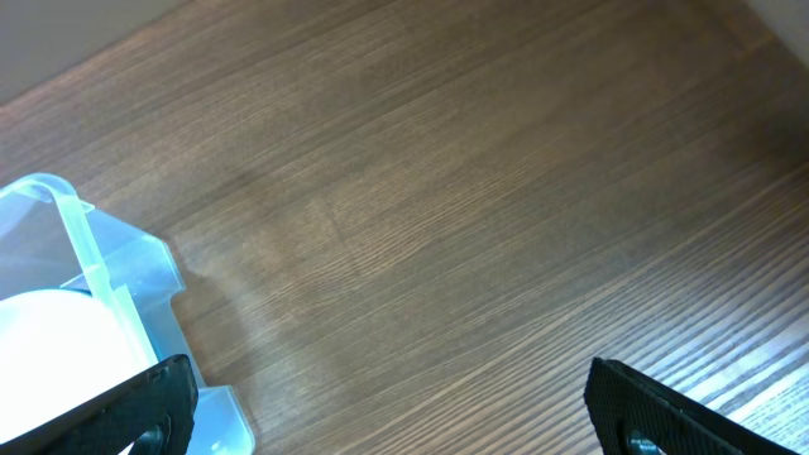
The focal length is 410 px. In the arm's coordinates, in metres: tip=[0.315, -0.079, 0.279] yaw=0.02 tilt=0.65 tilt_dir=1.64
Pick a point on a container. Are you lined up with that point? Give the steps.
Container: pixel (110, 267)
Going straight down, the gripper lands at: (413, 333)
Gap right in the image ≈ -0.215 m
Gap up in the image ≈ 0.046 m
Image right, in the arm's axes = (cos(yaw), sin(yaw)) = (cos(0.02), sin(0.02)) = (1.000, 0.020)
Image up, in the arm's axes = (-sin(yaw), cos(yaw)) = (-0.020, 1.000)
Move = gap right × image right + gap up × image up = -0.215 × (1.000, 0.020) + 0.046 × (-0.020, 1.000) = (-0.216, 0.042) m
New position = tip + move = (0.315, -0.079) + (-0.216, 0.042) = (0.099, -0.037) m
Length of the move = √((-0.216)² + 0.042²) = 0.220 m
Lined up (within 0.02 m)? 0.220 ≥ 0.02, so no
